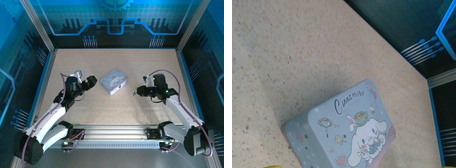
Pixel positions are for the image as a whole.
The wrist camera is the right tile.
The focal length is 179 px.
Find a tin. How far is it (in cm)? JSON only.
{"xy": [345, 142], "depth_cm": 25.2}
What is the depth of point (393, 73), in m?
0.605
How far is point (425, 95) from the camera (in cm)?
78.6
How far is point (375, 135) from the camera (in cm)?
31.1
